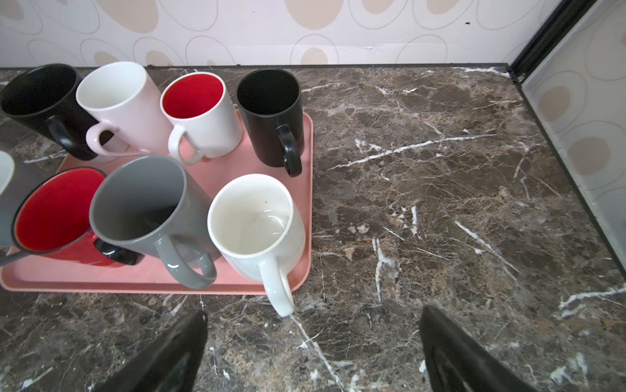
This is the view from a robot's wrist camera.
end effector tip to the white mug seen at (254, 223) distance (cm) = 21
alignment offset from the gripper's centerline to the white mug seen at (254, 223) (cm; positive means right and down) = (-8, 7)
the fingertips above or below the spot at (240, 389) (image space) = above
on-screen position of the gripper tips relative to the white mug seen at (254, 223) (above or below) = below
